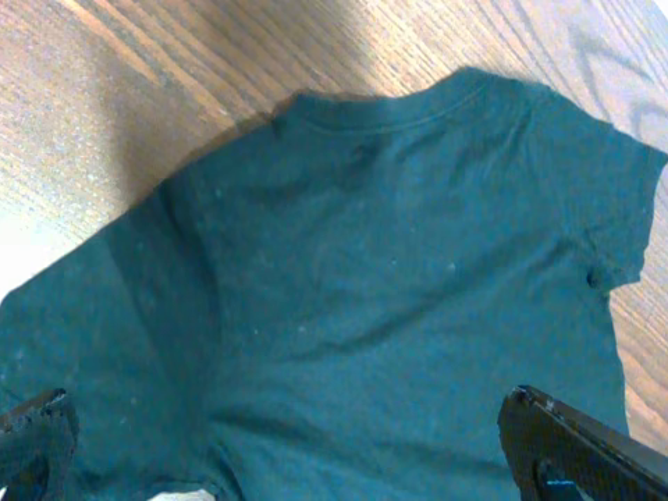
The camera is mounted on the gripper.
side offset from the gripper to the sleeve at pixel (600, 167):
Right: 11.1 inches
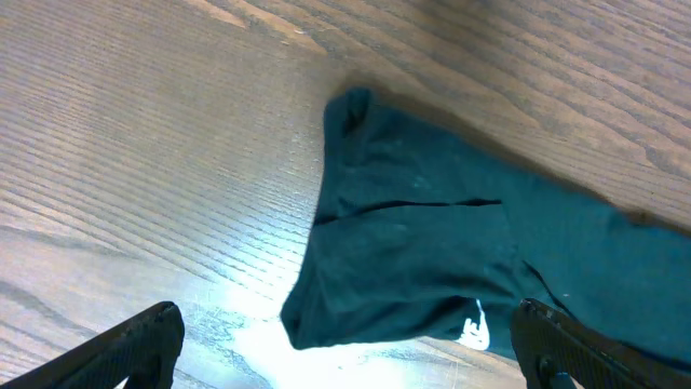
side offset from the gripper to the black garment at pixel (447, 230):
Right: 2.8 inches
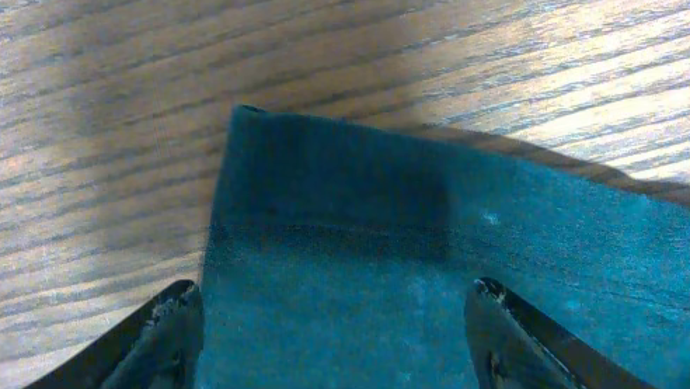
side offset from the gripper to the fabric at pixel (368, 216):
Right: 0.3 inches
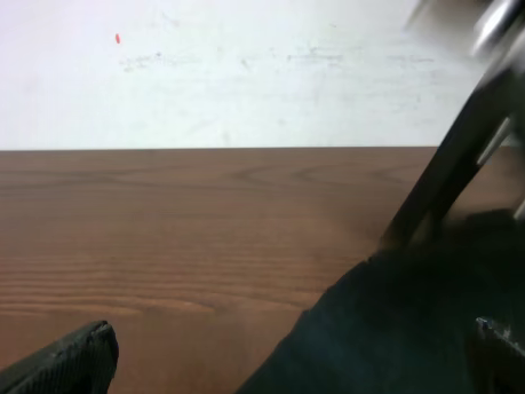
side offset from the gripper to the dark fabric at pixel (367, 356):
Right: 2.2 inches
